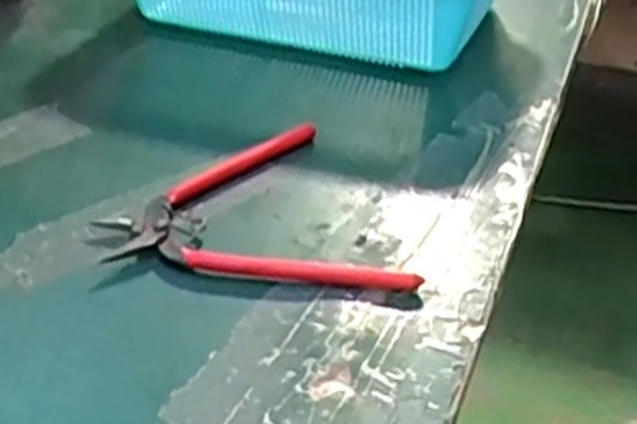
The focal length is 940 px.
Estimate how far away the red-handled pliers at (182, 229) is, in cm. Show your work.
Edge pixels: (112, 250), (425, 281)
True span across the view ≈ 15.3 cm
Apparent span = √((425 − 112)² + (281 − 250)²) = 315 px
Depth = focal length × true span ÷ apparent span = 940 × 15.3 ÷ 315 = 45.7 cm
